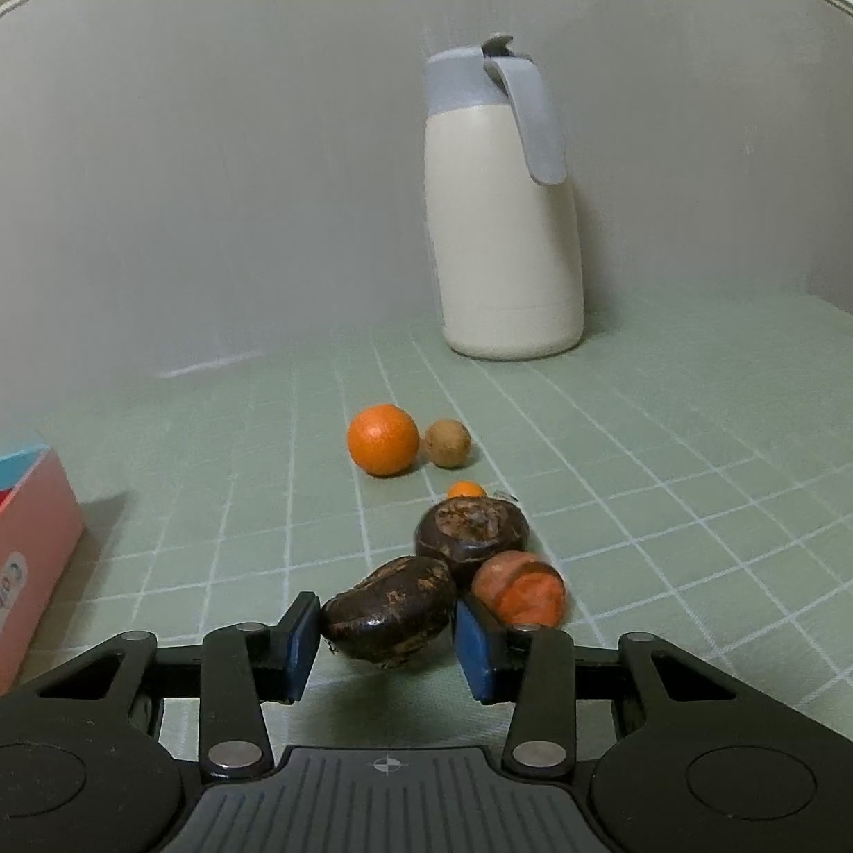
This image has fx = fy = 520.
**Question:** Tell me how long the dark fruit located at (401, 606) is, end to end. [m] No need to be exact.
**Answer:** 0.04

**Question:** In three-dimensional space, how far apart are the small tan fruit located at (448, 443) and the dark fruit located at (401, 606)? [m] No need to be exact.
**Answer:** 0.15

**Question:** I'm about to grab the small orange fruit located at (382, 440). How wide is it? [m] No need to be exact.
**Answer:** 0.04

**Question:** Verify: width of the small tan fruit located at (448, 443) > 0.04 m? Reply YES or NO.
**Answer:** NO

**Question:** Let me know the depth of the small orange fruit located at (382, 440). [m] No need to be exact.
**Answer:** 0.27

